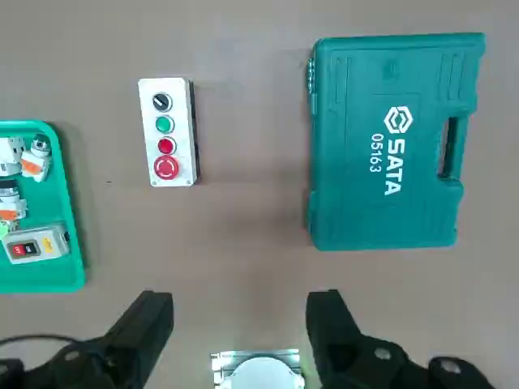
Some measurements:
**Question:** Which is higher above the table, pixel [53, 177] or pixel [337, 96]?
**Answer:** pixel [337, 96]

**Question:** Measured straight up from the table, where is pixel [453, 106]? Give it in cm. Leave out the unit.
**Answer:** 6.7

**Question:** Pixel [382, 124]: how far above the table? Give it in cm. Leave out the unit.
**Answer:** 7.1

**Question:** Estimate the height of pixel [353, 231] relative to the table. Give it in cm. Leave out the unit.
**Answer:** 7.3

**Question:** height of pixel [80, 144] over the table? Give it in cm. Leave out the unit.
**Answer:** 0.0

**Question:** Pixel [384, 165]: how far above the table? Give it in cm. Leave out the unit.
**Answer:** 7.1

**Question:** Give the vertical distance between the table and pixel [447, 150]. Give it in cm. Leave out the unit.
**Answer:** 3.7

